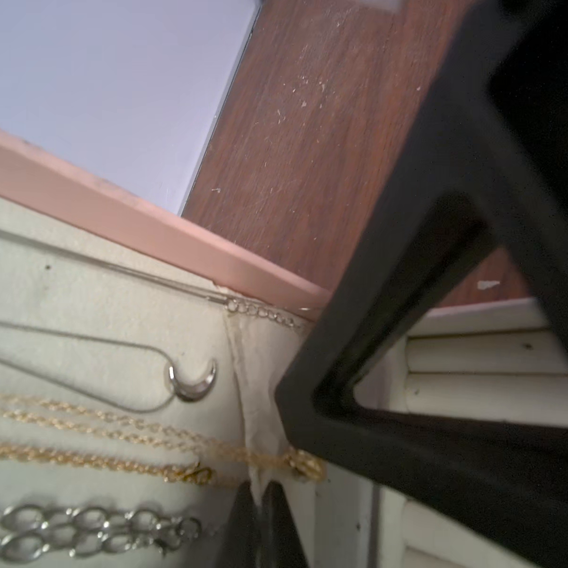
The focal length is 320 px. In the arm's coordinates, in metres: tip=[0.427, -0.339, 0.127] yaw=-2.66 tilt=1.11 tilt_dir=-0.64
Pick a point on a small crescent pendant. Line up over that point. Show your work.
Small crescent pendant: pixel (193, 386)
Going straight down, the gripper lands at: (269, 485)
Offset right in the picture ≈ -0.005 m
Offset up in the picture ≈ 0.024 m
Picture right, in the arm's axes = (cos(yaw), sin(yaw)) = (cos(-2.66), sin(-2.66)) = (-0.886, -0.463)
Picture up, in the arm's axes = (-sin(yaw), cos(yaw)) = (0.463, -0.886)
Move = offset right * picture right + offset up * picture up = -0.005 * (-0.886, -0.463) + 0.024 * (0.463, -0.886) = (0.016, -0.019) m
Target = tip + move = (0.427, -0.339) + (0.016, -0.019) = (0.443, -0.358) m
Length of the move = sqrt(0.016^2 + (-0.019)^2) = 0.025 m
Lined up to begin with (within 0.02 m)? 0.025 >= 0.02, so no
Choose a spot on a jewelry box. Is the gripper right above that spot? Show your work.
Jewelry box: pixel (73, 189)
Going straight down, the gripper lands at: (269, 485)
Offset right in the picture ≈ 0.002 m
Offset up in the picture ≈ 0.059 m
Picture right, in the arm's axes = (cos(yaw), sin(yaw)) = (cos(-2.66), sin(-2.66)) = (-0.886, -0.463)
Picture up, in the arm's axes = (-sin(yaw), cos(yaw)) = (0.463, -0.886)
Move = offset right * picture right + offset up * picture up = 0.002 * (-0.886, -0.463) + 0.059 * (0.463, -0.886) = (0.026, -0.053) m
Target = tip + move = (0.427, -0.339) + (0.026, -0.053) = (0.453, -0.392) m
Length of the move = sqrt(0.026^2 + (-0.053)^2) = 0.059 m
Lined up (within 0.02 m)? 0.059 >= 0.02, so no
